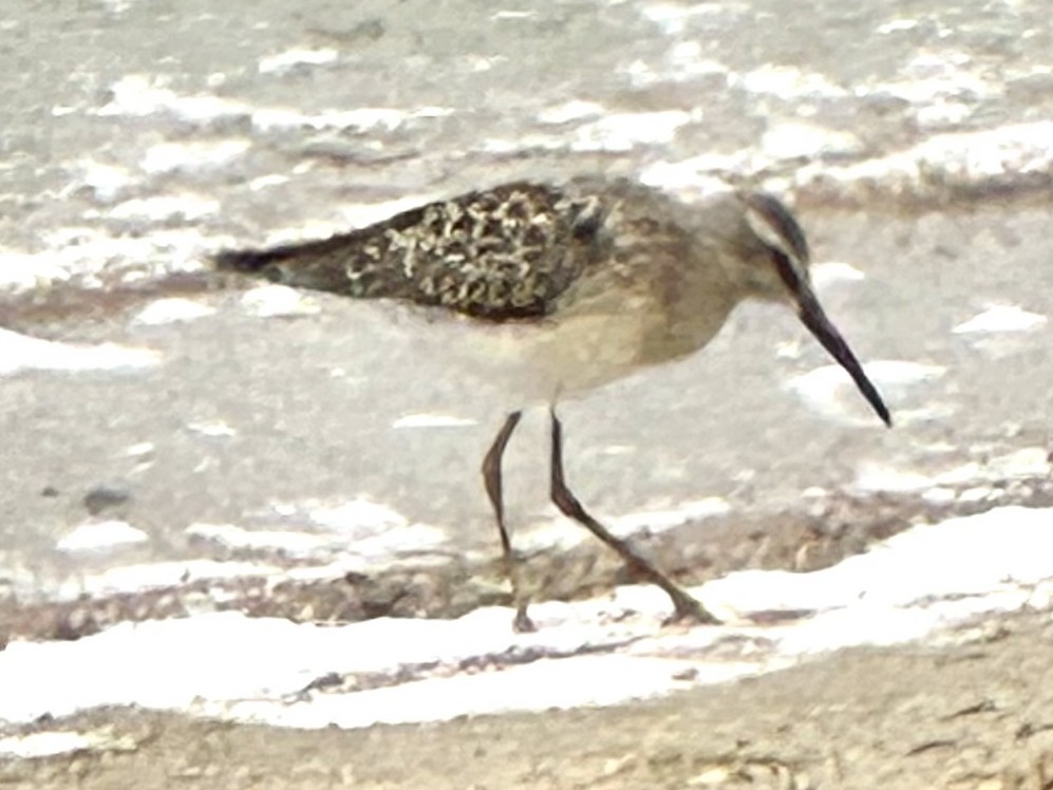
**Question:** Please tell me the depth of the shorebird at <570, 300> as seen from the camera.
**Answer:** 70.6 cm

